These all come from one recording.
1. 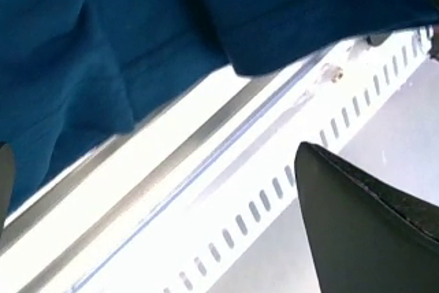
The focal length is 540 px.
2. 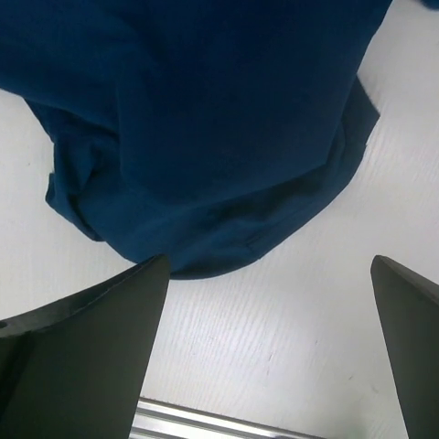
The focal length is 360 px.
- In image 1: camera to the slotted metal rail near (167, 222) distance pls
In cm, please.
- Roughly 26.8 cm
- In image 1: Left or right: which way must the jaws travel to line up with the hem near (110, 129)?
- Left
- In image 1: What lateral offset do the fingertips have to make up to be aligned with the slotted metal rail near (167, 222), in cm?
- Right by 0.6 cm
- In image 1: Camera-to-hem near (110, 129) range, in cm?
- Roughly 22.0 cm
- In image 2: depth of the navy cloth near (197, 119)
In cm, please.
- Roughly 24.1 cm
